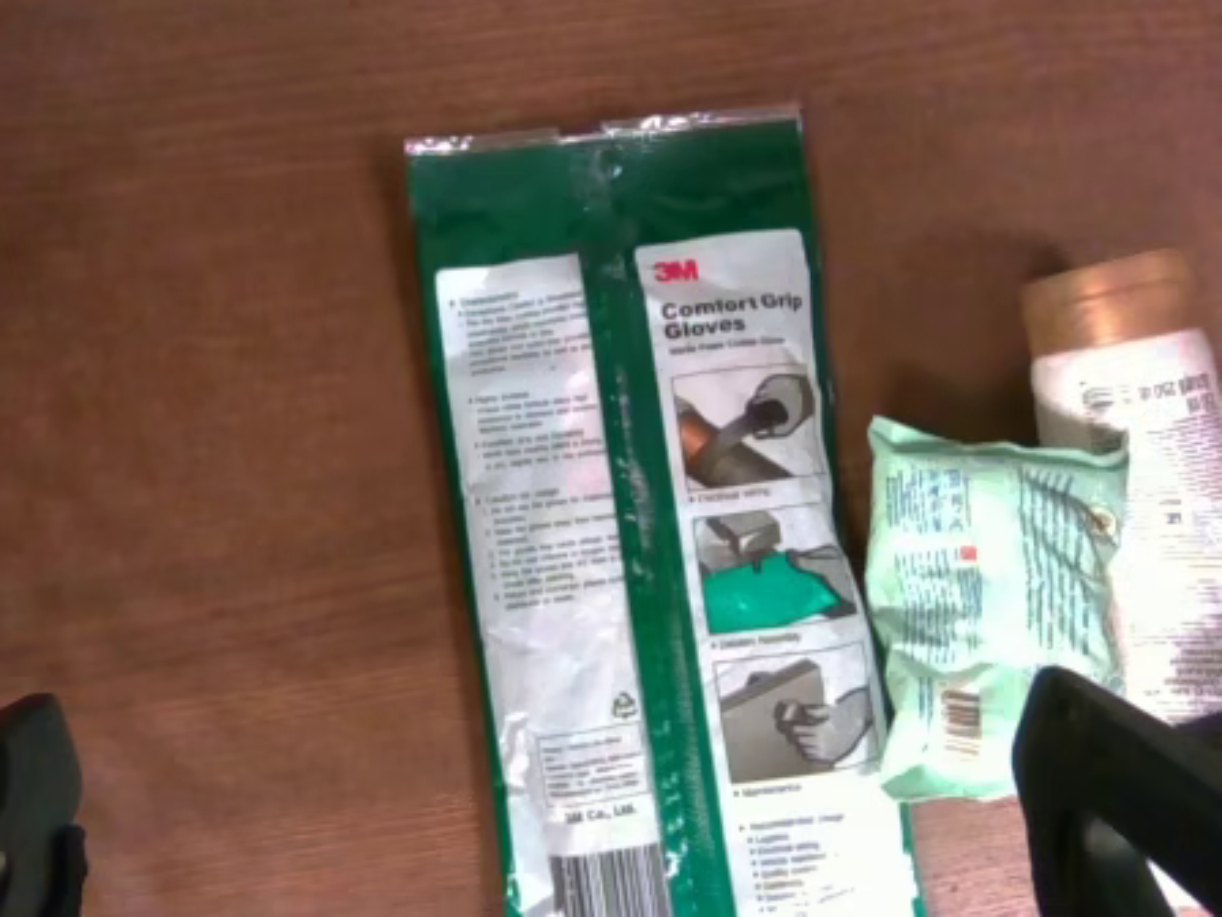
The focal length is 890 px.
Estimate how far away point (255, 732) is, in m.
0.298
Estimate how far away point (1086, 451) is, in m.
0.281
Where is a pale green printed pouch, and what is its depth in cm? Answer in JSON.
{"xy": [999, 511], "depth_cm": 27.2}
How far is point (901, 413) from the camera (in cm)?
31.6
